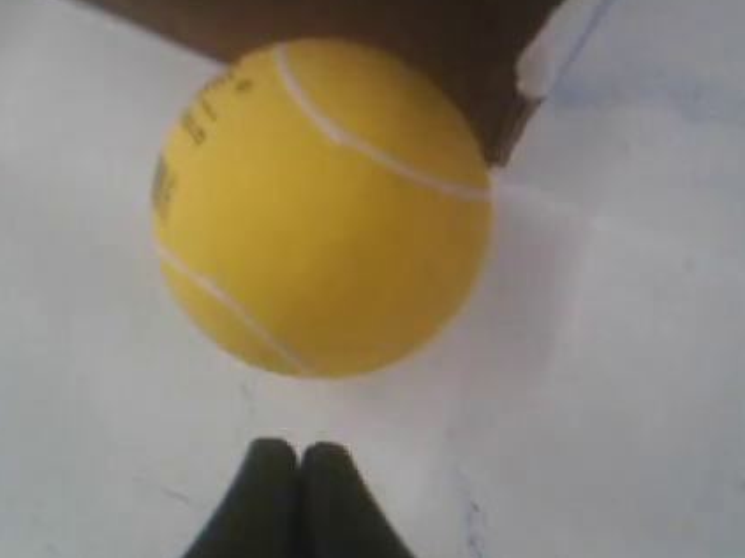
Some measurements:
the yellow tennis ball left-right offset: right 0.004 metres
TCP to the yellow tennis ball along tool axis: 0.019 metres
